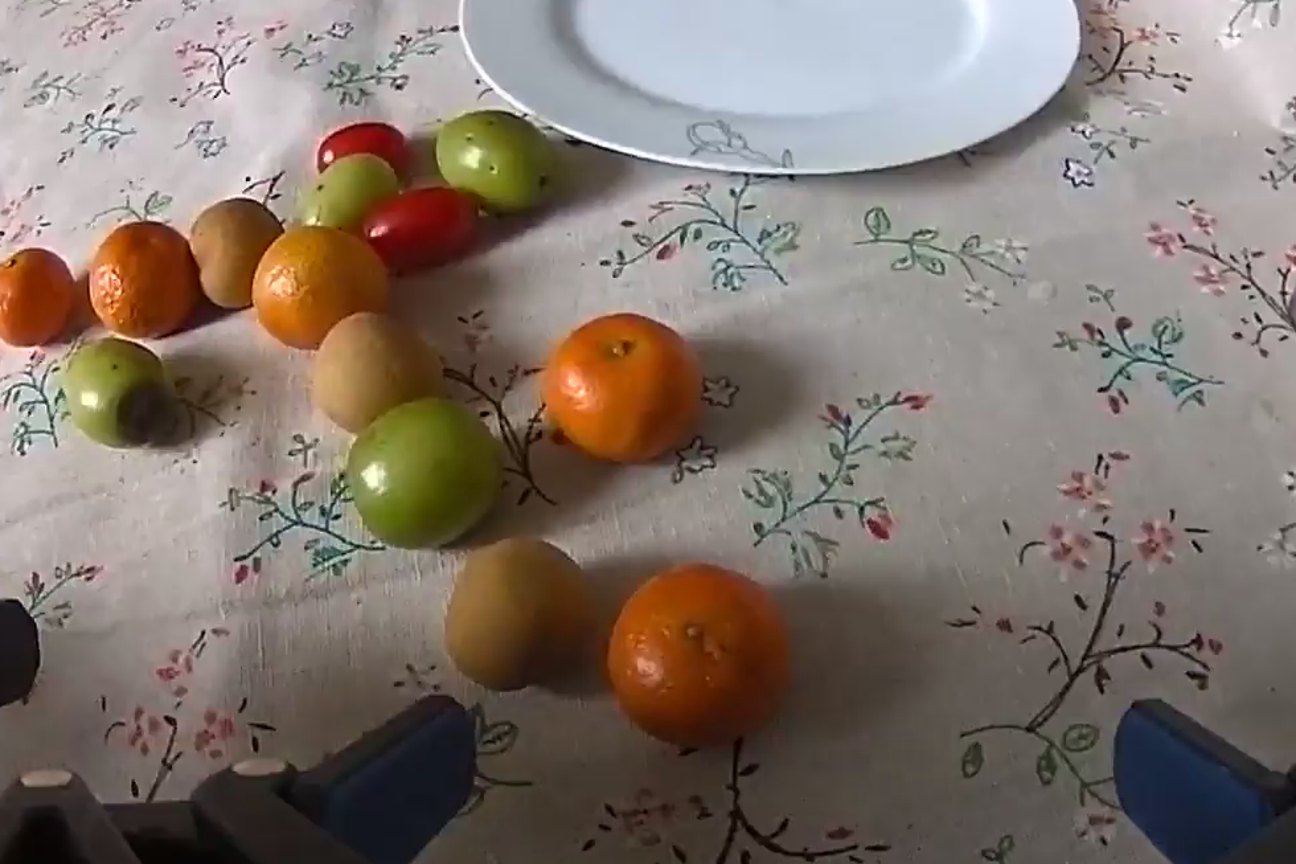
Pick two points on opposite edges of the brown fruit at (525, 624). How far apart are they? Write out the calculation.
True size ≈ 2.8 cm
Edges: (525, 537), (525, 688)
Size in pixels = 688 - 537 = 151 px
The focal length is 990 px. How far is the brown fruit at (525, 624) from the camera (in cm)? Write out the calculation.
Distance from the camera = focal length × true size / size in pixels = 990 × 2.8 / 151 = 18.4 cm
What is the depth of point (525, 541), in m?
0.178
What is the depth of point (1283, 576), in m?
0.202
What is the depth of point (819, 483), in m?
0.212
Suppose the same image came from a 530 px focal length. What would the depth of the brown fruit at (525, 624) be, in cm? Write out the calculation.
Distance from the camera = focal length × true size / size in pixels = 530 × 2.8 / 151 = 9.8 cm
